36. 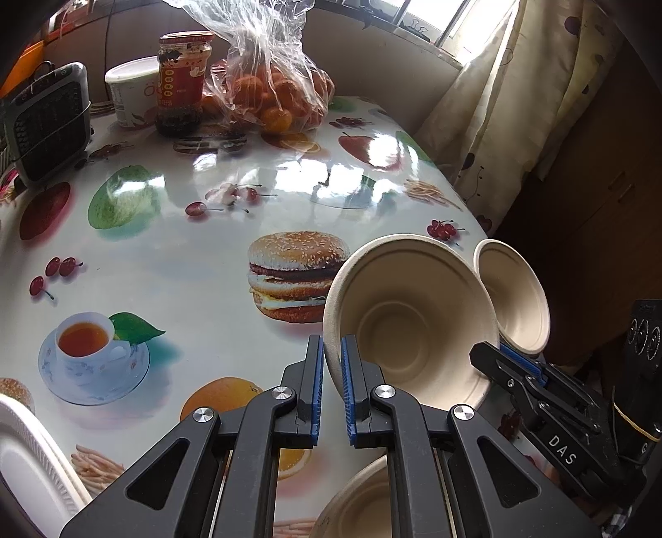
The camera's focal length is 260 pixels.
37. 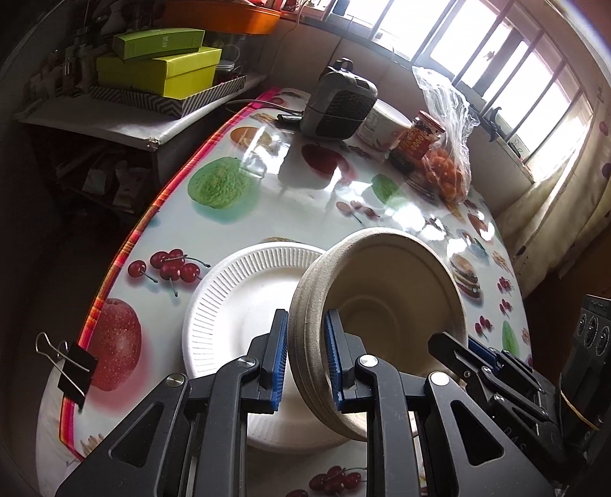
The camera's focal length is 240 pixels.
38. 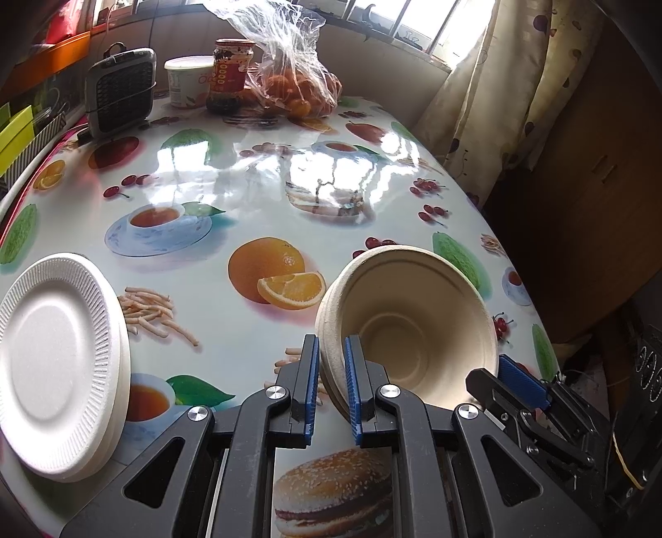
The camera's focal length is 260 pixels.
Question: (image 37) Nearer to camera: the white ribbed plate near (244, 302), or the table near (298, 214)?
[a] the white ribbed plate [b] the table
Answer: a

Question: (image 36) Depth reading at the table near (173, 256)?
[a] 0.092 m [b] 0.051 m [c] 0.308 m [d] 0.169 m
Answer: d

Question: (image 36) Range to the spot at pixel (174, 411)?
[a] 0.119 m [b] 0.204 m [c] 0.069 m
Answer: a

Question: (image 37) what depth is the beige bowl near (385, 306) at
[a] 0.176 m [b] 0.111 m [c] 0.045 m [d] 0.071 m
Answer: a

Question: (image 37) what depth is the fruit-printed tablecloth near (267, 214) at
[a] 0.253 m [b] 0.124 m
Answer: a

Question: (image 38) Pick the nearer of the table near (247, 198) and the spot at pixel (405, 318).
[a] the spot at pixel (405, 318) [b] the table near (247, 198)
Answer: a

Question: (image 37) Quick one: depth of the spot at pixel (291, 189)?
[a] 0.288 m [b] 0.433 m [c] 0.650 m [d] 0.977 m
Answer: a

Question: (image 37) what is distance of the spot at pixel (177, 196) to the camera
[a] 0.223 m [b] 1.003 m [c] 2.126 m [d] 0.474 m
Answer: a

